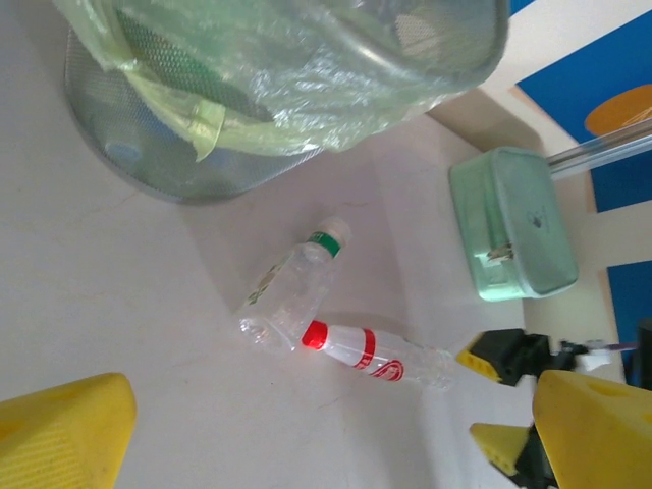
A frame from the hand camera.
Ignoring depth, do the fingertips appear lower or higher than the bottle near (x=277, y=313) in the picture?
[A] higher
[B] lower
[B] lower
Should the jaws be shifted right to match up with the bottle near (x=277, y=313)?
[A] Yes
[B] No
[B] No
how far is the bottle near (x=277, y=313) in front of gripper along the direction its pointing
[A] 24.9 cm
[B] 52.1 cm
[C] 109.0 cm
[A] 24.9 cm
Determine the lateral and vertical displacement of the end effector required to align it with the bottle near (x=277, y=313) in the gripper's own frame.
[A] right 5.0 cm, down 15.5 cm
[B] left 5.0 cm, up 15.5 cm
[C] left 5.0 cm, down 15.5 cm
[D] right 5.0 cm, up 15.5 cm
[C] left 5.0 cm, down 15.5 cm
